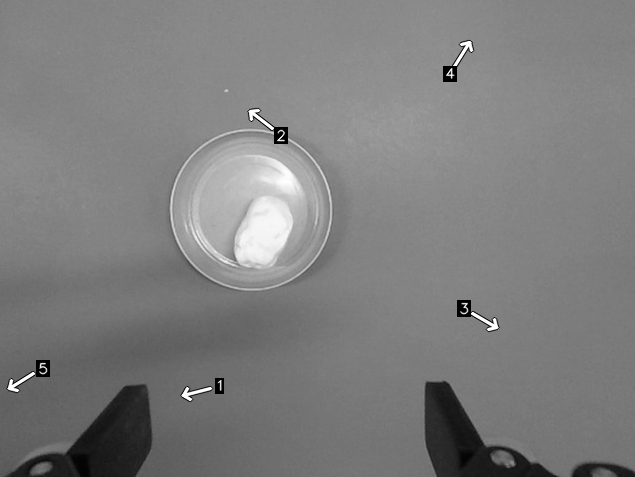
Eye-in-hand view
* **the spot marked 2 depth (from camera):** 58 cm
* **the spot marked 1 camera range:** 62 cm
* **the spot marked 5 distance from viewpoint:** 61 cm
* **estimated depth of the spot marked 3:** 62 cm
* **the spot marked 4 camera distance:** 58 cm
